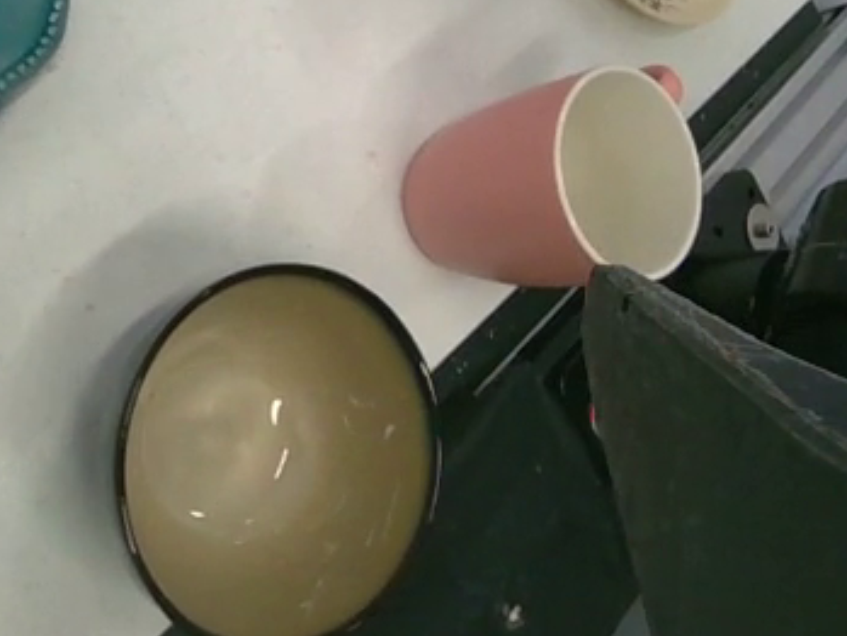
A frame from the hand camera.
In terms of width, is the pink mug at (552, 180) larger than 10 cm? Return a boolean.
False

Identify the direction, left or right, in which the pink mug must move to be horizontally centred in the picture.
left

